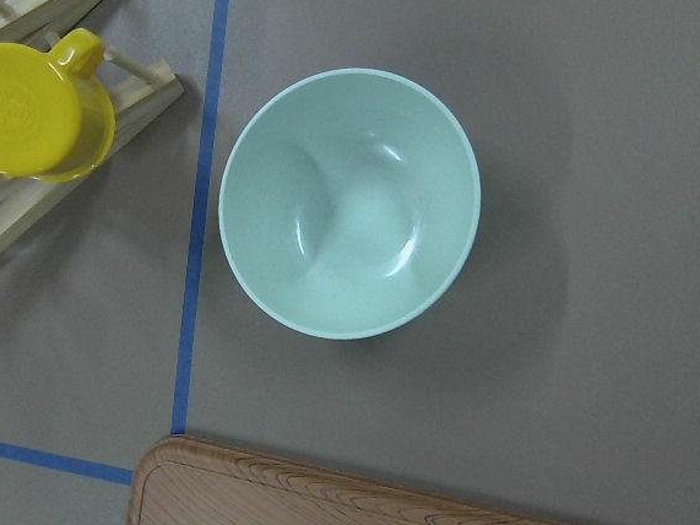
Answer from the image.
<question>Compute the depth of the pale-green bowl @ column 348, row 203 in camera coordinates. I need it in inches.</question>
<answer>13.2 inches, roughly.</answer>
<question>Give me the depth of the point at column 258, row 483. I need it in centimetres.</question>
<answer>Somewhere near 32.8 centimetres.</answer>
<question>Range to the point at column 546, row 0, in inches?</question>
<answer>I'd say 12.6 inches.</answer>
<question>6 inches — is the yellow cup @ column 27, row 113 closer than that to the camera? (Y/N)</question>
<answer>N</answer>
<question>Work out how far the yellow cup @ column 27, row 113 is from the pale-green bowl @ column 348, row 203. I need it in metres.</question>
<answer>0.175 metres</answer>
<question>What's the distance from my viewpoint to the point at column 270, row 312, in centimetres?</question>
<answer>28.8 centimetres or so.</answer>
